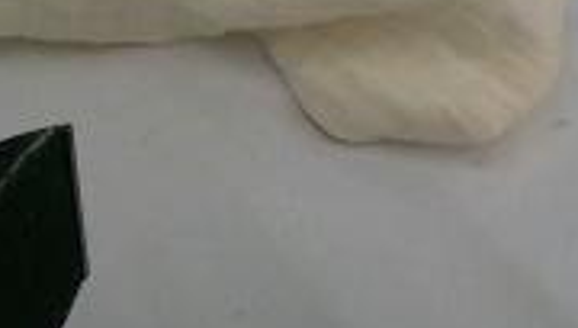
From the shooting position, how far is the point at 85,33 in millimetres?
217

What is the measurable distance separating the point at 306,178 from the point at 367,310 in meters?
0.042

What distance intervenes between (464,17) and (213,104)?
77mm

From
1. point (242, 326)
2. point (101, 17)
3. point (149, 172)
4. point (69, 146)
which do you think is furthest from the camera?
point (101, 17)

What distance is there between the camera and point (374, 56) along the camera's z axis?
205 mm

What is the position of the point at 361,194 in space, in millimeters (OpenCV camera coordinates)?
(19, 8, 189)

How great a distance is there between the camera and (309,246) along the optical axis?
0.178 m

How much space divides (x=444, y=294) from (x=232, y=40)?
0.107m

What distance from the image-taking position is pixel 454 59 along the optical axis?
202 millimetres

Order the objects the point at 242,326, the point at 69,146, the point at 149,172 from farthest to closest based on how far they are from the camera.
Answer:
the point at 149,172
the point at 242,326
the point at 69,146

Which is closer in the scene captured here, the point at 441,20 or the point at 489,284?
the point at 489,284

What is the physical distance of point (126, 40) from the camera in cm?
22.1

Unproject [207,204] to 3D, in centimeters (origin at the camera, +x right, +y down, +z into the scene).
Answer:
(-2.2, 1.0, 18.5)

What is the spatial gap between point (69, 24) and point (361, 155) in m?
0.099

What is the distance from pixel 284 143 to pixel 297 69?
0.027m

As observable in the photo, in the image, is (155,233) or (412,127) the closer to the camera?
(155,233)

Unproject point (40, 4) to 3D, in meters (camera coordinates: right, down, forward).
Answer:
(-0.075, -0.048, 0.209)

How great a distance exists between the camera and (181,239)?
0.177 metres

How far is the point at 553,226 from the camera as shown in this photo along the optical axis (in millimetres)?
185

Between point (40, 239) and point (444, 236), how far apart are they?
0.117 meters

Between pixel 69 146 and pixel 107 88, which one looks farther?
pixel 107 88

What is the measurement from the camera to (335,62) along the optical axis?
0.208 meters

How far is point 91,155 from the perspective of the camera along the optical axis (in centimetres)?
19.4
